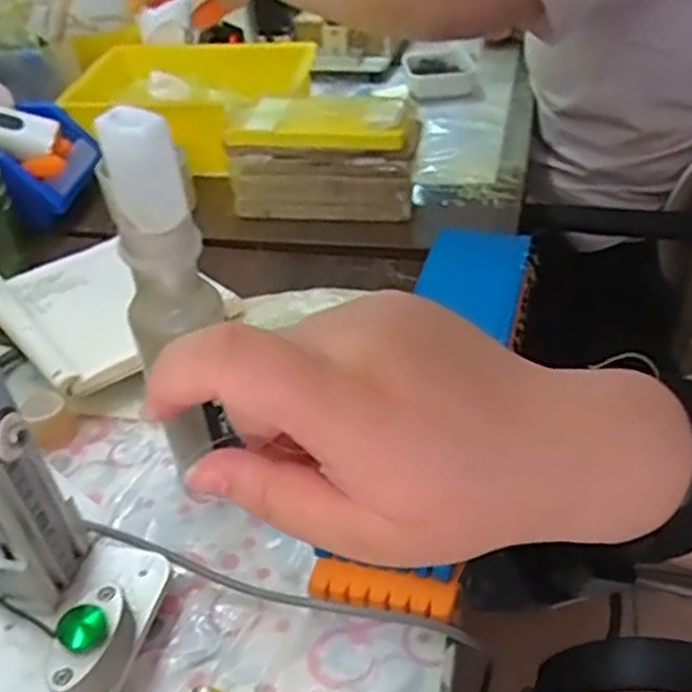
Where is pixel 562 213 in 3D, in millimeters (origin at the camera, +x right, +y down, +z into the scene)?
(260, -156, 923)

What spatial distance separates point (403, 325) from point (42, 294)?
0.49 metres

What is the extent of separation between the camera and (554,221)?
0.94 meters

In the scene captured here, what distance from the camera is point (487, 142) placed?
805mm

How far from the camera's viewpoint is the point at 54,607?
40.3cm

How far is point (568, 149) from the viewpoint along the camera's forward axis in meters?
0.86

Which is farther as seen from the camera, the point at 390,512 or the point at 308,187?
the point at 308,187

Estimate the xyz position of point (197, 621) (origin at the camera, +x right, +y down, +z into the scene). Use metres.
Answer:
(-0.082, 0.153, 0.413)

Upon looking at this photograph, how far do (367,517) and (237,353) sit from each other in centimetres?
5.9

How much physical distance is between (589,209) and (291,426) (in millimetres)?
794

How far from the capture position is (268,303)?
582 mm

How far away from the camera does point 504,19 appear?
2.175 feet

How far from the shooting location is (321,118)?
660mm

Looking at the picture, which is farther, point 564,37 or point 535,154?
point 535,154

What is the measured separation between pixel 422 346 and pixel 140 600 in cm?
26.5

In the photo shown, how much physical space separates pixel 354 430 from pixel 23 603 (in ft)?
0.92

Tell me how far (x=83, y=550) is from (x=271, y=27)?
2.323 ft

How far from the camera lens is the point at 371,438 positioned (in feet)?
0.64

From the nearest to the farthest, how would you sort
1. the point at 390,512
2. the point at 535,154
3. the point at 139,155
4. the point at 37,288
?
the point at 390,512, the point at 139,155, the point at 37,288, the point at 535,154

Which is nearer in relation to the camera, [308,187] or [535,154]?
[308,187]

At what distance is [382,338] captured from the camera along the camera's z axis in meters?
0.21

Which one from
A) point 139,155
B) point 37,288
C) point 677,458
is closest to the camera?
point 677,458

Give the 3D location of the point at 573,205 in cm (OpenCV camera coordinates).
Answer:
(26.7, -16.2, 90.3)
